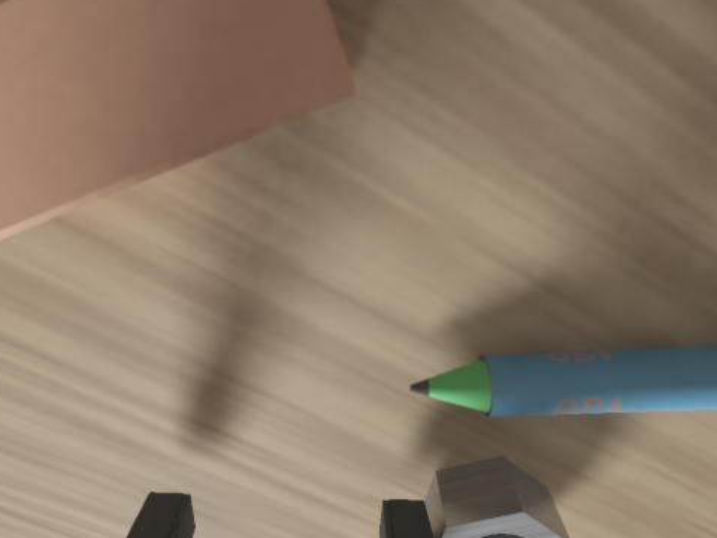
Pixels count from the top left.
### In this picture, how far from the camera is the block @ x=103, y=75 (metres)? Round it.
0.06 m

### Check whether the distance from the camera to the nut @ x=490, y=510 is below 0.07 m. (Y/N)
N

